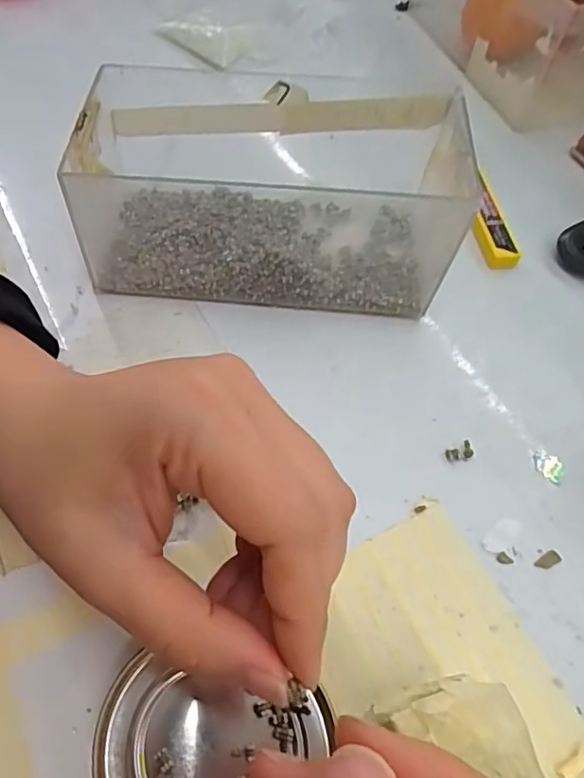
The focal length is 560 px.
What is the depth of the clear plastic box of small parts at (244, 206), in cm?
29.2
